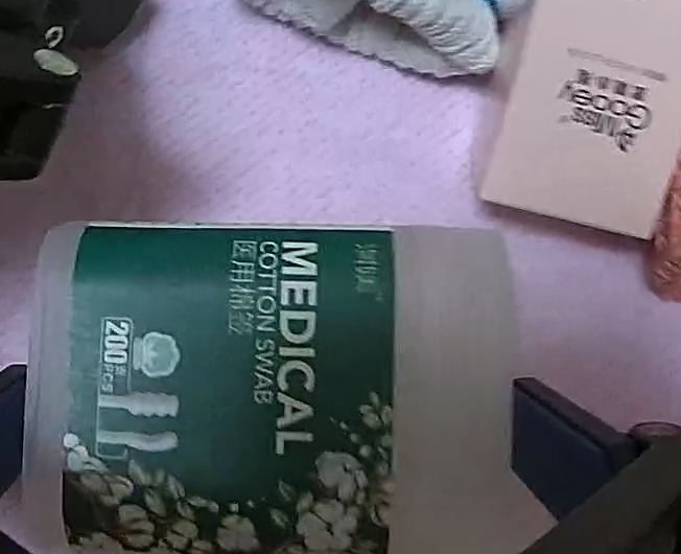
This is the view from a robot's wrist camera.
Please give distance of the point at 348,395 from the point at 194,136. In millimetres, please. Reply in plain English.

The segment joining the point at 348,395 and the point at 194,136 has a length of 99mm.

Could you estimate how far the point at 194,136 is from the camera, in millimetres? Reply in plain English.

The point at 194,136 sits 189mm from the camera.

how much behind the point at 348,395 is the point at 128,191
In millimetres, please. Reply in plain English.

Compared with the point at 348,395, the point at 128,191 is farther from the lens by 73mm.

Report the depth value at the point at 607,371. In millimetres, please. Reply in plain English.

In this image, the depth of the point at 607,371 is roughly 176mm.

